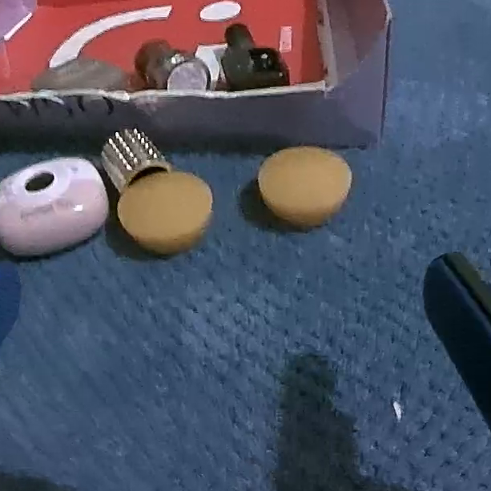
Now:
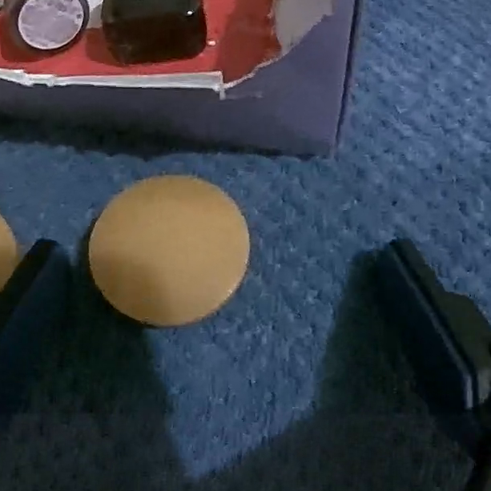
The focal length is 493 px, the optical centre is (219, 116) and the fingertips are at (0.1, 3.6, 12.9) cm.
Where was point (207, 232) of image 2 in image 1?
[327, 169]
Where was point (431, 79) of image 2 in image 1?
[428, 106]
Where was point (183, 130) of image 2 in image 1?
[292, 132]
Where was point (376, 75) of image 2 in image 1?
[393, 107]
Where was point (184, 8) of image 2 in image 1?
[277, 73]
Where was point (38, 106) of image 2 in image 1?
[199, 123]
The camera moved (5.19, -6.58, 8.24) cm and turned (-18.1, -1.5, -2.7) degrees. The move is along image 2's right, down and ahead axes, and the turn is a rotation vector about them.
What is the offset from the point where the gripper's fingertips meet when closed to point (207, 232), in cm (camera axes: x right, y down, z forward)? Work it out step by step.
Match in image 1: (327, 169)
Lens distortion: small
With the camera's turn undone = (327, 169) rotated by (18.1, 1.5, 2.7) degrees = (343, 17)
Disparity in y = 17 - 232 = -215 px
Pixels from centre = 17 - 116 = -99 px
Depth = (focal length × move down - pixels from centre × move ahead) / disparity = (493 × (-6.58) - (-99) × 8.24) / (-215) = (-3243.94 - (-815.76)) / (-215) = -2428.18 / (-215) = 11.3 cm
Right of the camera = (x - centre x) × depth / focal length = (207 - 219) × 11.3 / 493 = -0.3 cm
Down from the camera = (y - centre y) × depth / focal length = (232 - 116) × 11.3 / 493 = 2.7 cm
Offset = (right, down, depth) - fingertips = (-0.3, 2.7, 11.3) - (0.1, 3.6, 12.9) = (-0.4, -0.9, -1.6) cm
Between the fingers? maybe
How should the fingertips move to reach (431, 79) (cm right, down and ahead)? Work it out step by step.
Match in image 1: (428, 106)
Lens distortion: large, but it mostly cancels out here
With the camera's turn undone = (428, 106) rotated by (18.1, 1.5, 2.7) degrees = (460, -46)
Disparity in y = -46 - 79 = -125 px
Pixels from centre = -46 - 116 = -162 px
Depth = (focal length × move down - pixels from centre × move ahead) / disparity = (493 × (-6.58) - (-162) × 8.24) / (-125) = (-3243.94 - (-1334.88)) / (-125) = -1909.06 / (-125) = 15.3 cm
Right of the camera ≈ 7.1 cm
Down from the camera ≈ -1.2 cm
Offset = (right, down, depth) - fingertips = (7.1, -1.2, 15.3) - (0.1, 3.6, 12.9) = (7.0, -4.8, 2.4) cm
Between the fingers? no
